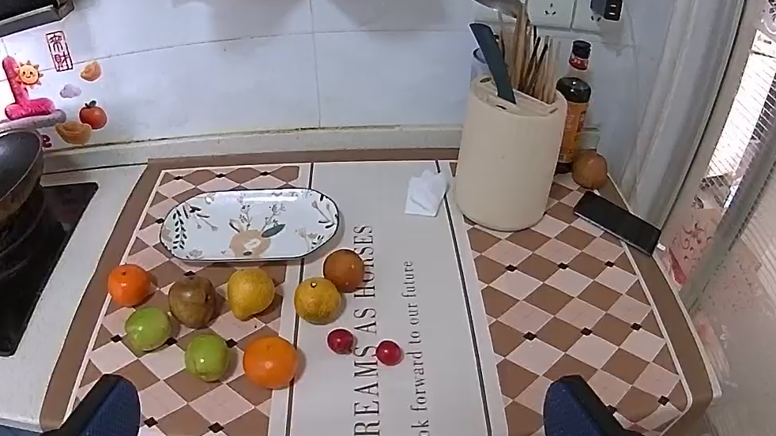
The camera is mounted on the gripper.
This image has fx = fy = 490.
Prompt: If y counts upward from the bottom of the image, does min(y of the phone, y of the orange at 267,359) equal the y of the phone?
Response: no

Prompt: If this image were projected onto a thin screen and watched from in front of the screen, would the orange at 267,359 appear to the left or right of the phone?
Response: left

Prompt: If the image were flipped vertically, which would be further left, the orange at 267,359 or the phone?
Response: the orange

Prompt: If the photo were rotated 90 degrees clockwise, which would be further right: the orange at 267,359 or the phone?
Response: the phone

